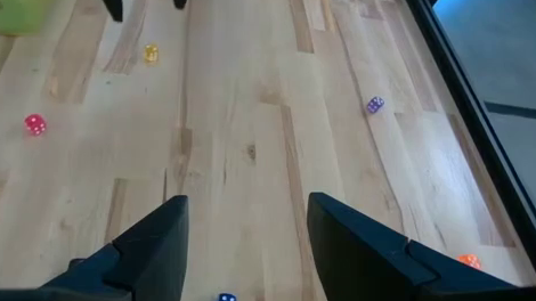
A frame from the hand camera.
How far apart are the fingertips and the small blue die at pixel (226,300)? ~8 in.
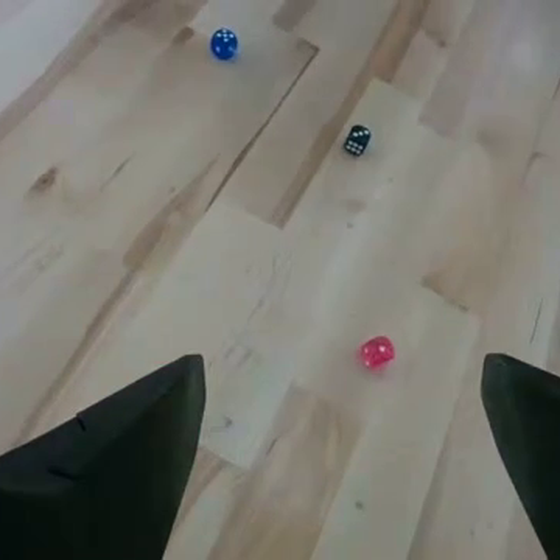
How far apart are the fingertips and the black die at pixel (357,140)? ~10 in.
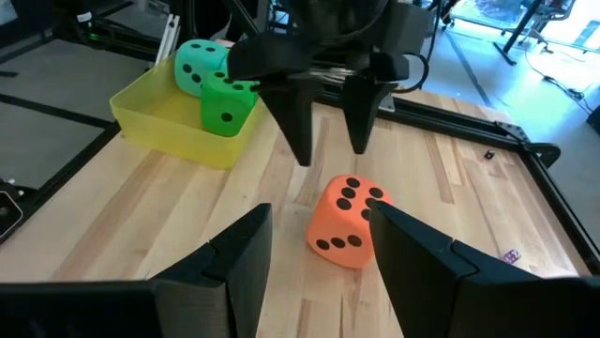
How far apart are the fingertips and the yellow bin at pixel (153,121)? ~15 in.
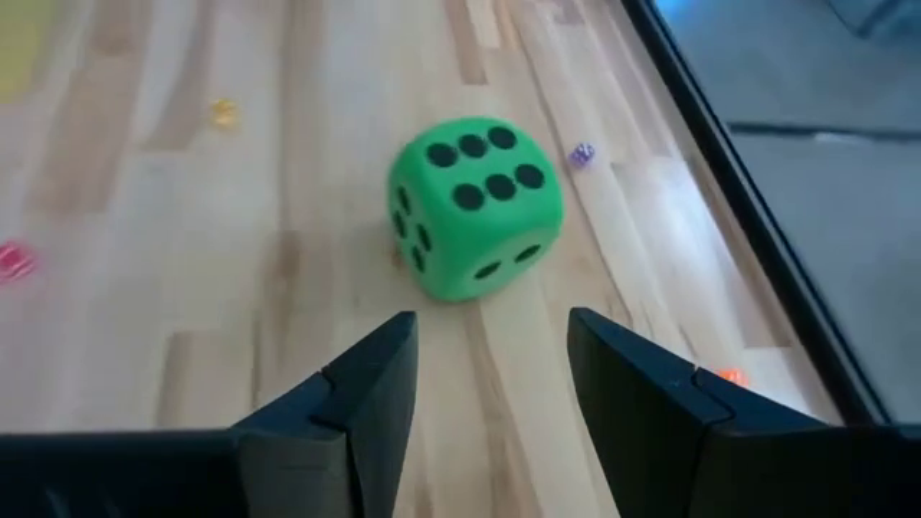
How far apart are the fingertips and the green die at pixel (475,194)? ~5 in.
